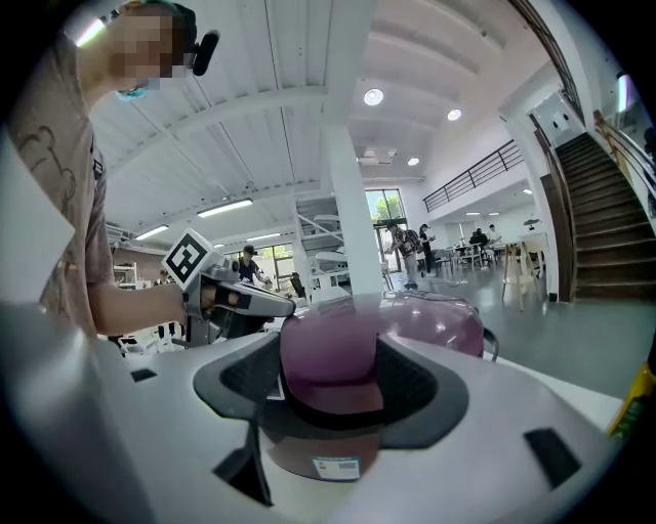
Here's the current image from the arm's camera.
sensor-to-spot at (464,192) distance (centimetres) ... 460
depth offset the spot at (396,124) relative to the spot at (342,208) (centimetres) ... 297
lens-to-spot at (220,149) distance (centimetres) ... 163
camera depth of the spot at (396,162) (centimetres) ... 637
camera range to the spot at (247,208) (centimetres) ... 358
